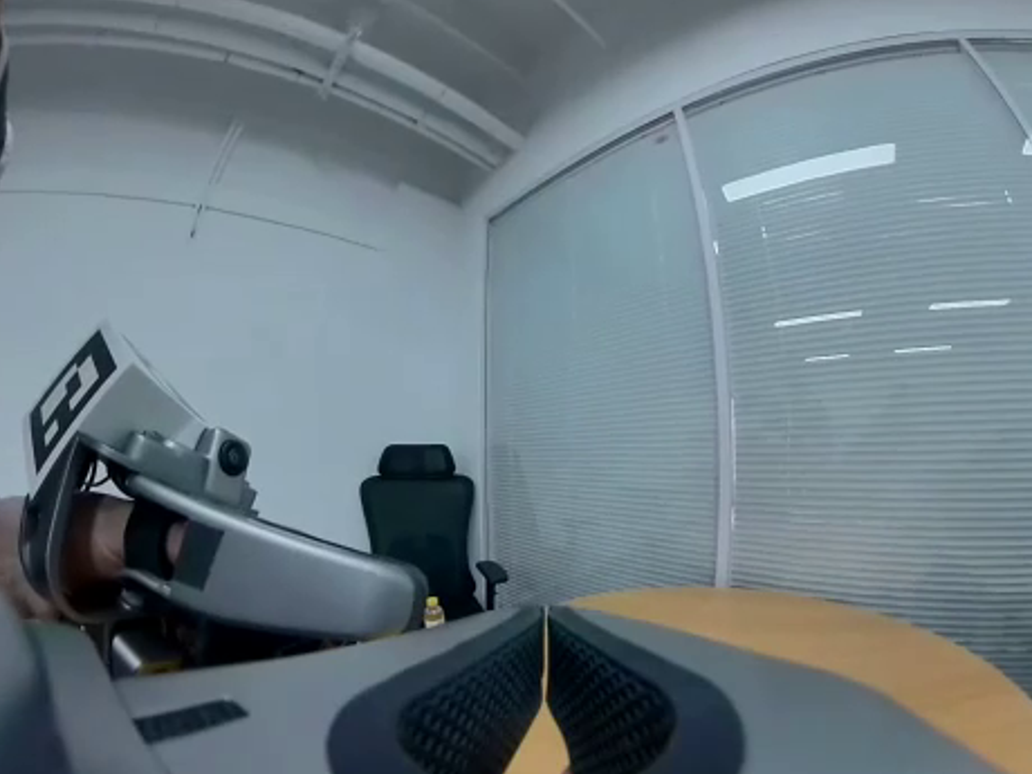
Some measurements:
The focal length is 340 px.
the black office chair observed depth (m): 1.487
